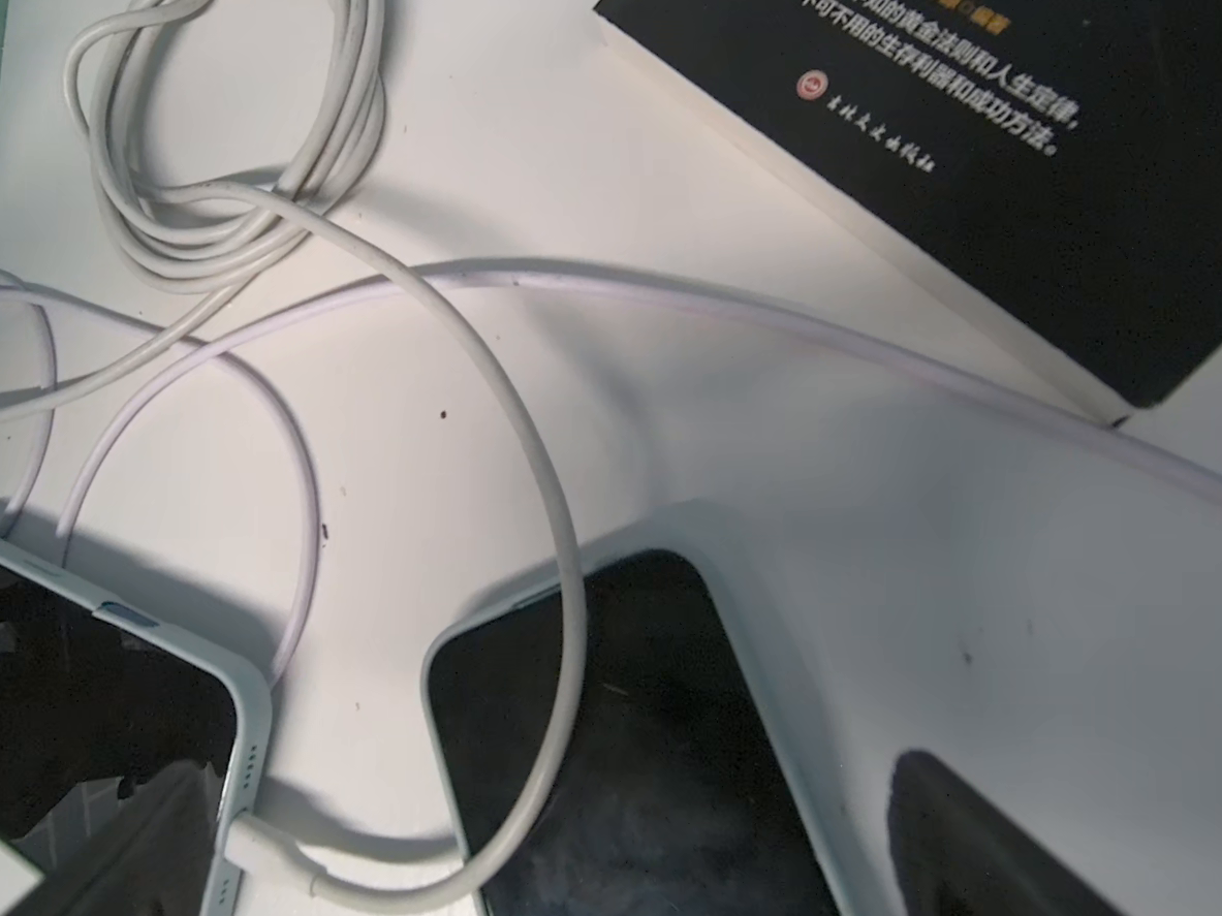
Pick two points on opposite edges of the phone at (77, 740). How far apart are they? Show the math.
Real size ≈ 7.3 cm
Edges: (19, 853), (143, 612)
Size in pixels = sqrt((143 - 19)^2 + (853 - 612)^2) = 271 px
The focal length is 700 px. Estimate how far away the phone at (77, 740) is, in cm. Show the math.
Distance = focal length * real size / size in pixels = 700 * 7.3 / 271 = 18.9 cm
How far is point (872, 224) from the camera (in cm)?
15.1
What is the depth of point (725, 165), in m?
0.175
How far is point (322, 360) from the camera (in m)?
0.209
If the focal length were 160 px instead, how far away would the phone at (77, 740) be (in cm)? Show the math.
Distance = focal length * real size / size in pixels = 160 * 7.3 / 271 = 4.3 cm
